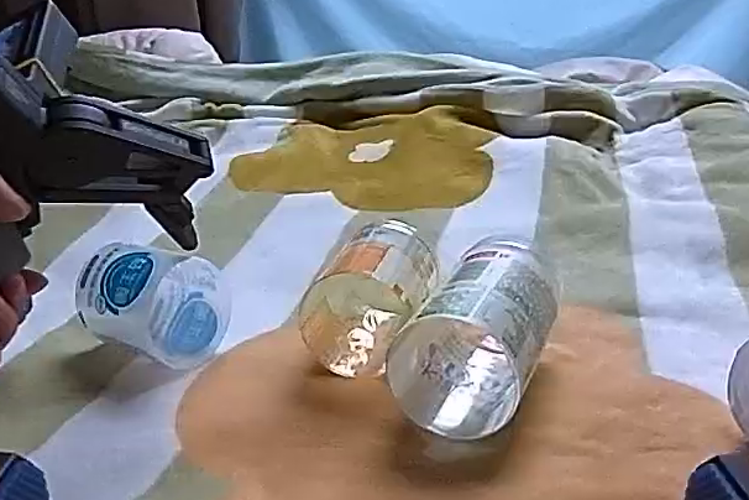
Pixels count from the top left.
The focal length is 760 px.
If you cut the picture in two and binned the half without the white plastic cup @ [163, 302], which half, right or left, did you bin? Right.
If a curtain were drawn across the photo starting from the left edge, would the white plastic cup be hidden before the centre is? Yes.
